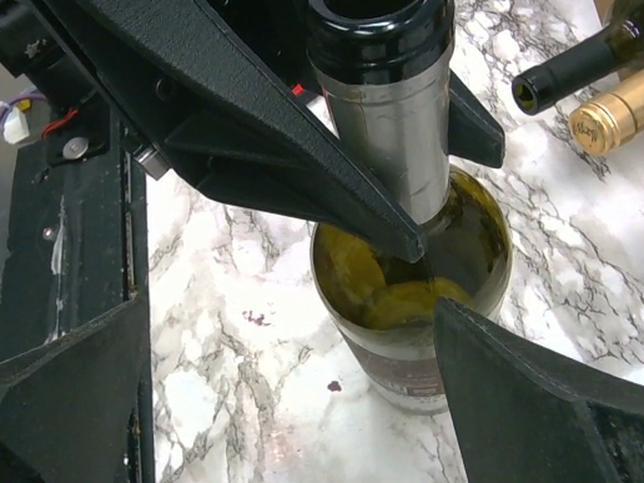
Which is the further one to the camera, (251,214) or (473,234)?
(251,214)

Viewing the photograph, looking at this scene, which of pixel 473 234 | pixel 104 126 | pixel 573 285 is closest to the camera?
pixel 473 234

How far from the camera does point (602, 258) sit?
35.0 centimetres

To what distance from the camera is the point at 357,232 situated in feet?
0.438

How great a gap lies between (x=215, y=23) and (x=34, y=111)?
564 mm

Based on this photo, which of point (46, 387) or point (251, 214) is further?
point (251, 214)

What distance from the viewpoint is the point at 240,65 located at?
10.8 centimetres

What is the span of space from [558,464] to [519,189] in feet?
1.132

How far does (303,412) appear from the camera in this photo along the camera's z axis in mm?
341

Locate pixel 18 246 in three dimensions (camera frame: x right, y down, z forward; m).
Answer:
(-0.299, 0.005, 0.468)

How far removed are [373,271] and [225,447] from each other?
24.3 cm

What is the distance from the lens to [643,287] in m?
0.335

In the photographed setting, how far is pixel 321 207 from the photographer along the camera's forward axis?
0.138 m

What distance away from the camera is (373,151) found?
11.2cm

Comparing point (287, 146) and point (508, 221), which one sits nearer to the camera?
point (287, 146)

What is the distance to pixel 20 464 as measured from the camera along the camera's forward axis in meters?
0.083

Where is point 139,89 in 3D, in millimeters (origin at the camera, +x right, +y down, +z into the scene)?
(-49, -40, 129)

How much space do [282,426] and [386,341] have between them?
0.663 ft

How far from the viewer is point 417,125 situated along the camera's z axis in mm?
103

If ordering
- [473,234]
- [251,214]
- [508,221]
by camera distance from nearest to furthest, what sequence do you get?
[473,234] → [508,221] → [251,214]

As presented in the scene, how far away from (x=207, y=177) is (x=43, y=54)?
0.432 m

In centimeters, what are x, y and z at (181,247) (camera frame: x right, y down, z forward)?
(-12.4, 0.6, 43.0)

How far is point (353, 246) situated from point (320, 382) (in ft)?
0.698
